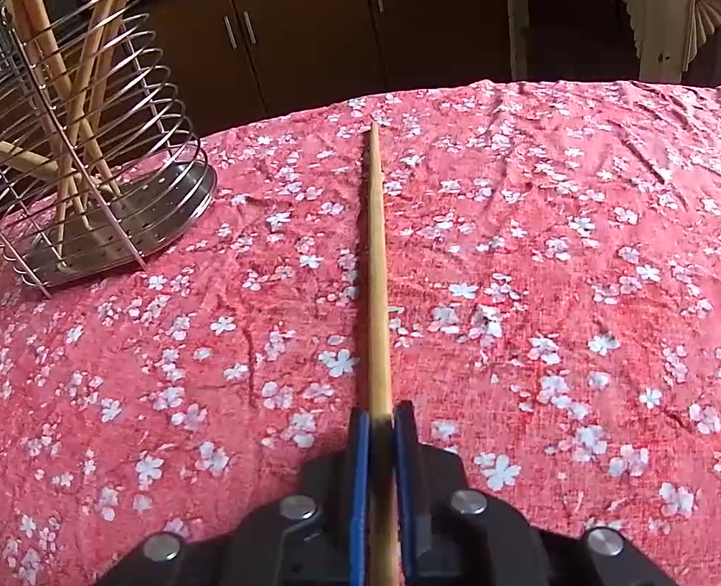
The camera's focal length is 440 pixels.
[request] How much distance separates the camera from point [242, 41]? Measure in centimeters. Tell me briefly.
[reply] About 112.4cm.
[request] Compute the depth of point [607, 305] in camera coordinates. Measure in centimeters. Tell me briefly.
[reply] Close to 14.5cm.
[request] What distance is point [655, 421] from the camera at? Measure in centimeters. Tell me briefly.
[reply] 11.0cm.
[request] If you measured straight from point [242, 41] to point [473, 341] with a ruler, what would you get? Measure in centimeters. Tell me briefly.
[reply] 130.3cm
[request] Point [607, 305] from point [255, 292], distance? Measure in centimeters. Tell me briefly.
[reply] Estimated: 13.9cm.
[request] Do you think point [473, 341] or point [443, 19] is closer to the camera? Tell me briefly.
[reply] Point [473, 341], by the look of it.
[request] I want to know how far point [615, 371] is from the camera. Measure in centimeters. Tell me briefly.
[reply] 12.5cm, roughly.
